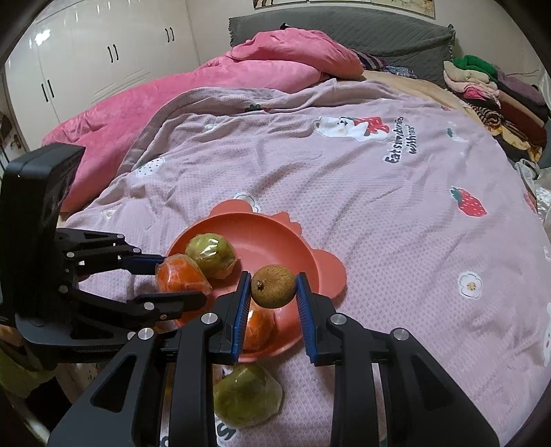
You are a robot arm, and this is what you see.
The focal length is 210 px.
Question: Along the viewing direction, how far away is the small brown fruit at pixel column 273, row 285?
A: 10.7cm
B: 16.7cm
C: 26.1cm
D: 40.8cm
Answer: A

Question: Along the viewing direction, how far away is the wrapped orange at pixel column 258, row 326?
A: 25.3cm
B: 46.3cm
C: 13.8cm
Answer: C

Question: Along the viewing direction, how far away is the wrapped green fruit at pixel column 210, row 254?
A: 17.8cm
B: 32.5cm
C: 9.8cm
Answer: A

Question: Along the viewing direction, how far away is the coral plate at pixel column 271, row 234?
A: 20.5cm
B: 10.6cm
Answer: A

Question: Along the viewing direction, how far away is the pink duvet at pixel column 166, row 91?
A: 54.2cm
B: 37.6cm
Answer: B

